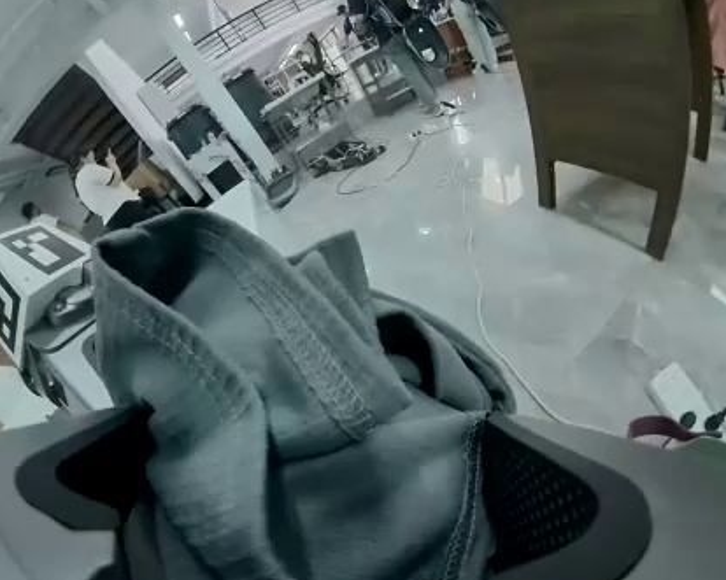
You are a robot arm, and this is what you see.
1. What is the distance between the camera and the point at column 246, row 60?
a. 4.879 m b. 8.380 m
a.
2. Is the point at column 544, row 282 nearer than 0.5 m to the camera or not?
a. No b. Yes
a.
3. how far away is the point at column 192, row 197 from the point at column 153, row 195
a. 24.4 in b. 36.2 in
a.
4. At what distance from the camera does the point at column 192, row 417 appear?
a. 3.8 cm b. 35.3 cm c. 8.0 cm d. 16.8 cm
c.
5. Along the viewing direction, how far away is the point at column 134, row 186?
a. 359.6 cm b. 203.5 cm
b.
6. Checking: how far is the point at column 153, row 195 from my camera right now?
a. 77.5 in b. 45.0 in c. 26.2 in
a.
